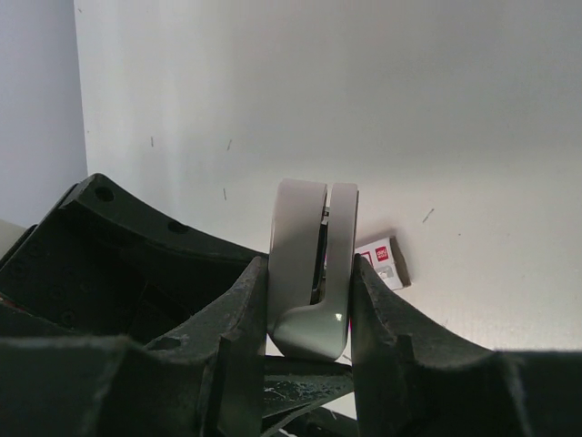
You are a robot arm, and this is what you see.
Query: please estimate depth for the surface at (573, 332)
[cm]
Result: About 21.7 cm.
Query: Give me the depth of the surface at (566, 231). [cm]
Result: 21.5 cm or so.
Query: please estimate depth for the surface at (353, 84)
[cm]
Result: 30.7 cm from the camera.
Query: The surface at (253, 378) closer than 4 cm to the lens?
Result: No
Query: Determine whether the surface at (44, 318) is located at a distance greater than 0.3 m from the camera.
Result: No
